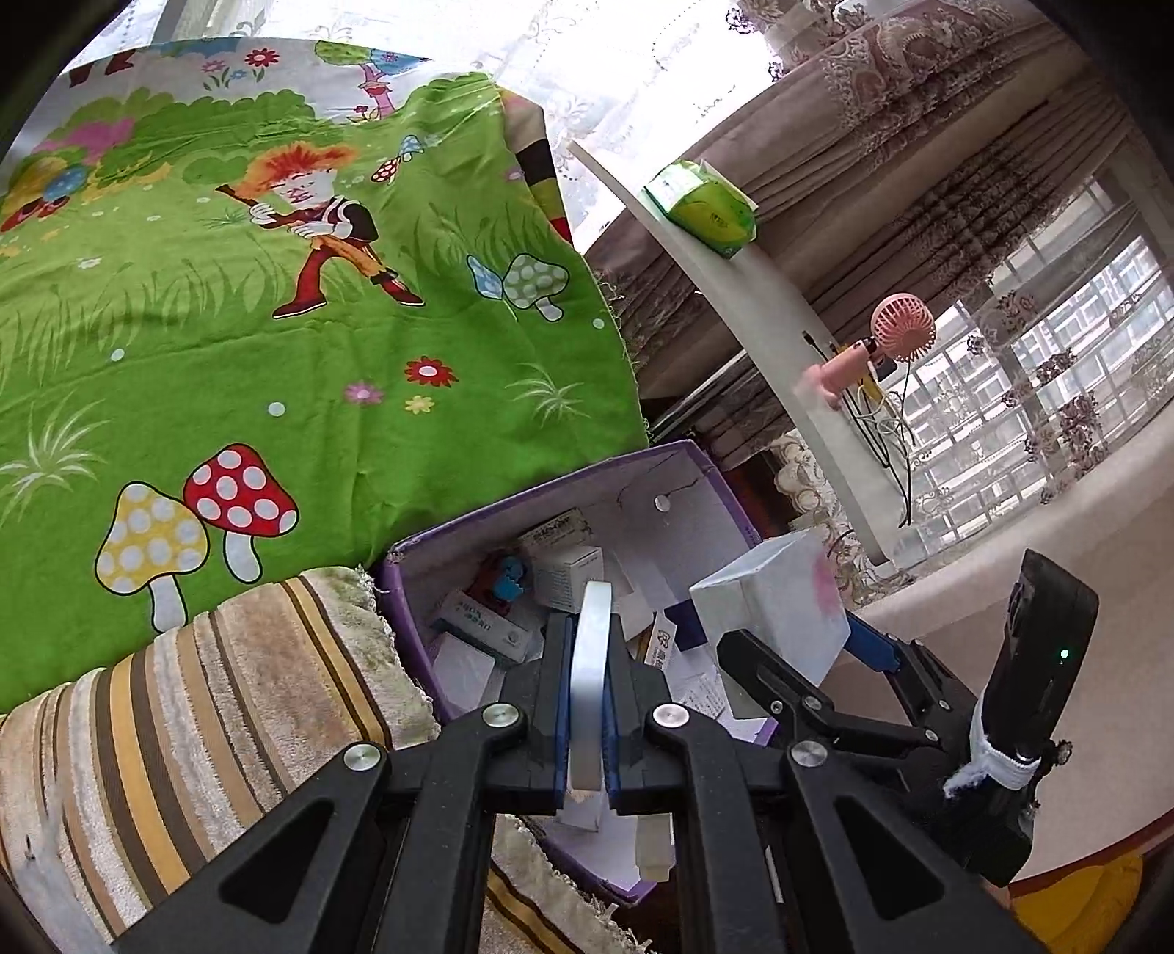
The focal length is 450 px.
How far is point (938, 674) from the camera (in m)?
0.168
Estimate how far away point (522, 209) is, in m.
0.326
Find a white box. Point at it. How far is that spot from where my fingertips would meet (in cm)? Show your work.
Where the fingertips would meet: at (578, 625), depth ≈ 13.1 cm
White box: at (564, 571), depth ≈ 33.2 cm
Forward = object depth - fingertip depth = 33.2 - 13.1 = 20.1 cm
Right of the fingertips ≈ -1.0 cm
Down from the fingertips ≈ 1.2 cm
Total distance = √(forward² + right² + down²) = √(20.1² + (-1.0)² + 1.2²) = 20.2 cm
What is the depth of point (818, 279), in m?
1.081
